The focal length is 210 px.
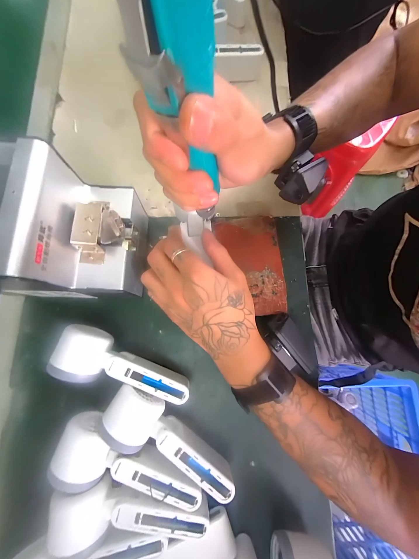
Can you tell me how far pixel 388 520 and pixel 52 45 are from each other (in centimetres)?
80.8

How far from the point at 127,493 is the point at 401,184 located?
1.584 meters

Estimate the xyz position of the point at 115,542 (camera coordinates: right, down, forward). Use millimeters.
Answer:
(-97, 271, 217)

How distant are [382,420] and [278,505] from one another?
0.657m

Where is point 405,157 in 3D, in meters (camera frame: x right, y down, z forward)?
(1.019, -0.632, 1.093)

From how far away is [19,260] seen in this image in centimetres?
16.4

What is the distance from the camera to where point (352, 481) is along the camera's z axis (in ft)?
0.661

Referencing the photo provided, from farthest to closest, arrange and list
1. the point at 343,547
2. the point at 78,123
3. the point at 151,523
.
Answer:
the point at 343,547, the point at 78,123, the point at 151,523

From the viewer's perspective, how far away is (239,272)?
8.96 inches

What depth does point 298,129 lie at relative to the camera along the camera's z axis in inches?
8.02

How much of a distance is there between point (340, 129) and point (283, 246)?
152 mm

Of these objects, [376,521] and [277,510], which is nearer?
[376,521]

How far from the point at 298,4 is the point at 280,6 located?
4.0cm

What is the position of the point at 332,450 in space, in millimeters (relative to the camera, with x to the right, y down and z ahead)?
(121, 169, 208)

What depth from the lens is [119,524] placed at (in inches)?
8.42

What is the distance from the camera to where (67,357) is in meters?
0.235

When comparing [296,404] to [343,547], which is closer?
[296,404]

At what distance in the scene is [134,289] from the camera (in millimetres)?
265

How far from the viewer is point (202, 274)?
0.207 metres

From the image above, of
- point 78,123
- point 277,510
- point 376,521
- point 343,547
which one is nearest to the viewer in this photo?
point 376,521

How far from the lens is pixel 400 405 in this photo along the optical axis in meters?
0.617

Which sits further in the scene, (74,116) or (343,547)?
(343,547)

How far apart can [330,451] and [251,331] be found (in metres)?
0.140
